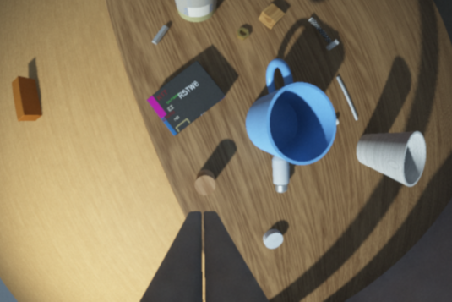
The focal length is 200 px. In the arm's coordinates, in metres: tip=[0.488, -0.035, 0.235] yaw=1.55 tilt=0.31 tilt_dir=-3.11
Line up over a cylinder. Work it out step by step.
Cylinder: pixel (204, 182)
Spot straight below the gripper: (204, 157)
Gap right in the image ≈ 0.000 m
Gap up in the image ≈ -0.025 m
Image right, in the arm's axes = (cos(yaw), sin(yaw)) = (cos(1.55), sin(1.55)) = (0.021, 1.000)
Image up, in the arm's axes = (-sin(yaw), cos(yaw)) = (-1.000, 0.021)
Move = gap right · image right + gap up · image up = 0.000 · (0.021, 1.000) + (-0.025) · (-1.000, 0.021) = (0.025, -0.001) m
New position = tip + move = (0.488, -0.035) + (0.025, -0.001) = (0.513, -0.036) m
Distance to move = √(0.025² + (-0.001)²) = 0.025 m
Lined up before the move (within 0.02 m)? 0.025 ≥ 0.02, so no
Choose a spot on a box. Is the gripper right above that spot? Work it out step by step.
Box: pixel (186, 97)
Spot straight below the gripper: (204, 157)
Gap right in the image ≈ -0.022 m
Gap up in the image ≈ 0.081 m
Image right, in the arm's axes = (cos(yaw), sin(yaw)) = (cos(1.55), sin(1.55)) = (0.021, 1.000)
Image up, in the arm's axes = (-sin(yaw), cos(yaw)) = (-1.000, 0.021)
Move = gap right · image right + gap up · image up = -0.022 · (0.021, 1.000) + 0.081 · (-1.000, 0.021) = (-0.081, -0.020) m
New position = tip + move = (0.488, -0.035) + (-0.081, -0.020) = (0.407, -0.055) m
Distance to move = √((-0.081)² + (-0.020)²) = 0.083 m
Lined up (within 0.02 m)? 0.083 ≥ 0.02, so no
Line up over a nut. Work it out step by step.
Nut: pixel (242, 30)
Spot straight below the gripper: (204, 157)
Gap right in the image ≈ 0.058 m
Gap up in the image ≈ 0.183 m
Image right, in the arm's axes = (cos(yaw), sin(yaw)) = (cos(1.55), sin(1.55)) = (0.021, 1.000)
Image up, in the arm's axes = (-sin(yaw), cos(yaw)) = (-1.000, 0.021)
Move = gap right · image right + gap up · image up = 0.058 · (0.021, 1.000) + 0.183 · (-1.000, 0.021) = (-0.182, 0.062) m
New position = tip + move = (0.488, -0.035) + (-0.182, 0.062) = (0.306, 0.027) m
Distance to move = √((-0.182)² + 0.062²) = 0.192 m
Lined up before the move (within 0.02 m)? 0.192 ≥ 0.02, so no
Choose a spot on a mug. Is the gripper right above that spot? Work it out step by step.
Mug: pixel (291, 119)
Spot straight below the gripper: (204, 157)
Gap right in the image ≈ 0.126 m
Gap up in the image ≈ 0.054 m
Image right, in the arm's axes = (cos(yaw), sin(yaw)) = (cos(1.55), sin(1.55)) = (0.021, 1.000)
Image up, in the arm's axes = (-sin(yaw), cos(yaw)) = (-1.000, 0.021)
Move = gap right · image right + gap up · image up = 0.126 · (0.021, 1.000) + 0.054 · (-1.000, 0.021) = (-0.051, 0.127) m
New position = tip + move = (0.488, -0.035) + (-0.051, 0.127) = (0.437, 0.092) m
Distance to move = √((-0.051)² + 0.127²) = 0.137 m
Lined up (within 0.02 m)? 0.137 ≥ 0.02, so no
